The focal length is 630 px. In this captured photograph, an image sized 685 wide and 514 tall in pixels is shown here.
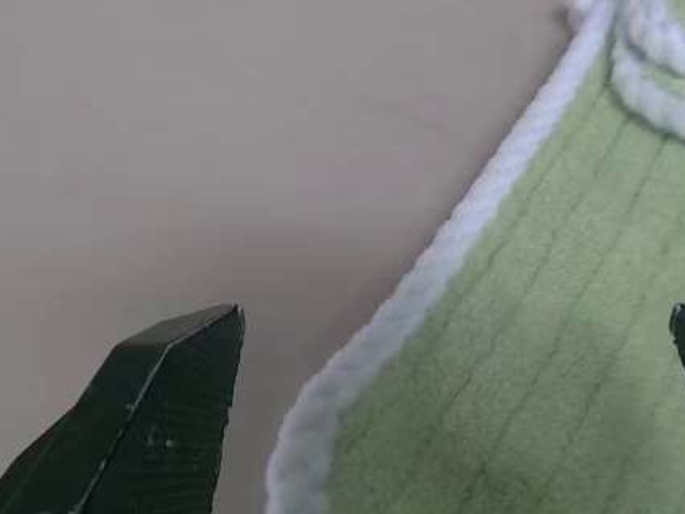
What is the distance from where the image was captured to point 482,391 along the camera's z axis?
13.2 cm

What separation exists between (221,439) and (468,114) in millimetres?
135

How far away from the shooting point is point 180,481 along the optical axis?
7.4cm

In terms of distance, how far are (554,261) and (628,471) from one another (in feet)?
0.175

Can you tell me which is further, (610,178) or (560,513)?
(610,178)

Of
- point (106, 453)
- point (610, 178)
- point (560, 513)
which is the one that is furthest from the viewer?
point (610, 178)

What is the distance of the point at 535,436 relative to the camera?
124mm

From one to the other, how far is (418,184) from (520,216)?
0.031 m

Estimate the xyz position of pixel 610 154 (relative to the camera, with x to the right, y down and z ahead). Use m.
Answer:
(0.075, -0.029, 0.171)

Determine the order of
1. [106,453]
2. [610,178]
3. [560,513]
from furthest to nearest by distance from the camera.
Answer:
1. [610,178]
2. [560,513]
3. [106,453]

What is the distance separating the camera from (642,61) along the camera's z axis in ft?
0.600

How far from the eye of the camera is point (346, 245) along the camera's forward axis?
0.552 ft

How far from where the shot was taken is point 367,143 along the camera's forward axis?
0.193m

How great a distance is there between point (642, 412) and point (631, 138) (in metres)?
0.083

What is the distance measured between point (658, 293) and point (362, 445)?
0.257 feet

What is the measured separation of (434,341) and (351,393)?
22mm

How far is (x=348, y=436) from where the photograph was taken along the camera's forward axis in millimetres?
129

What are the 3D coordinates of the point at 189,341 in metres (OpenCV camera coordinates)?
(-0.019, 0.011, 0.081)

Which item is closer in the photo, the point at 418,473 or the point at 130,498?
the point at 130,498

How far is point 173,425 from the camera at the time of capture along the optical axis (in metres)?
0.074

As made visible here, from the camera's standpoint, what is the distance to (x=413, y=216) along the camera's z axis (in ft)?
0.560

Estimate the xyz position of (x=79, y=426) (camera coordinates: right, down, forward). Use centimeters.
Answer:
(-2.6, 1.7, 6.5)

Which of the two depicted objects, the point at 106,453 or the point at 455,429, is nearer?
the point at 106,453
